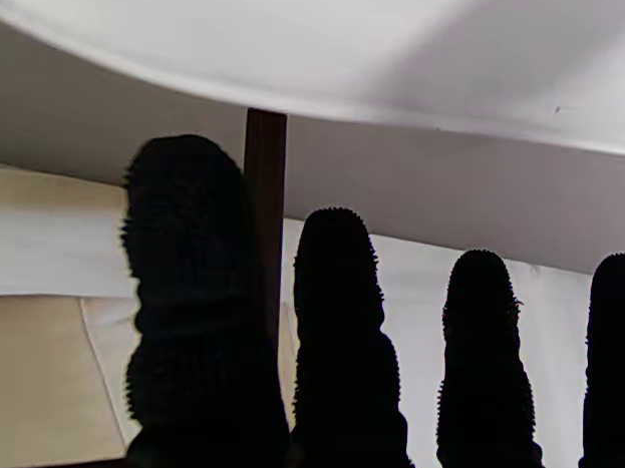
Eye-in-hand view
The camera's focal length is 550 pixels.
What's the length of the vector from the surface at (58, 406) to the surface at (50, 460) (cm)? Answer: About 2.6cm.
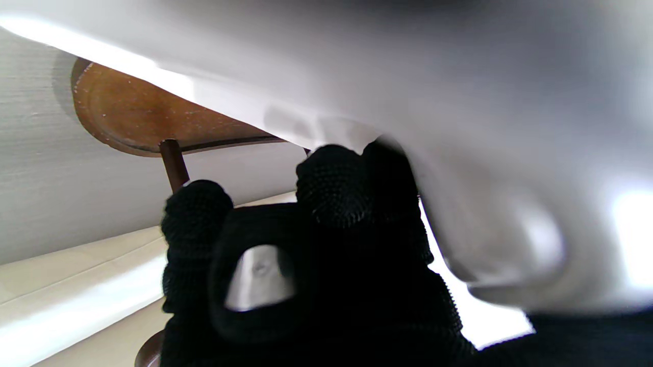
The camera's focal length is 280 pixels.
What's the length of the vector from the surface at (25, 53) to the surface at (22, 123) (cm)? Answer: About 6.0cm.
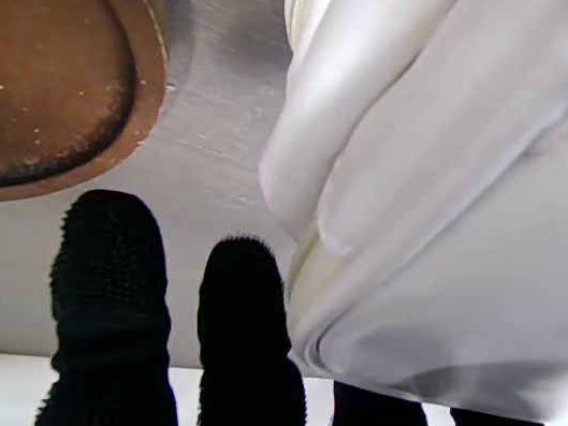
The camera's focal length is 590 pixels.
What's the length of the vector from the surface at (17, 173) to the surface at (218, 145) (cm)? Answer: About 5.6cm.
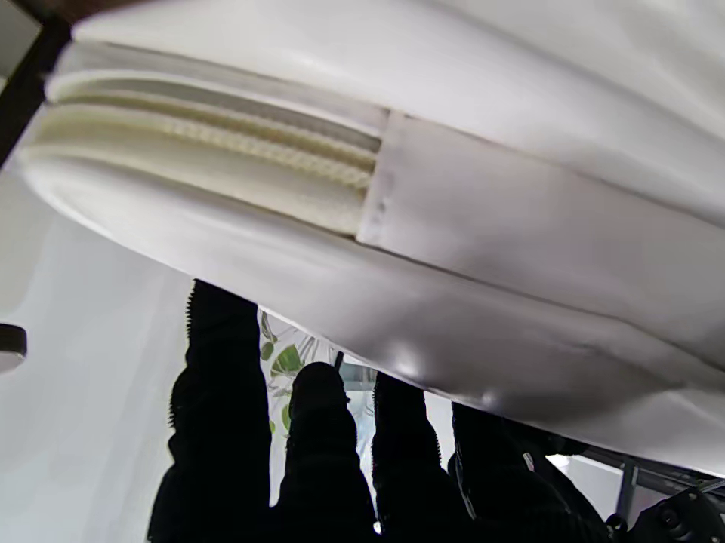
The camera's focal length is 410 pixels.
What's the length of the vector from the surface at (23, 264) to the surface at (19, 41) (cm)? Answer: About 26.3cm.
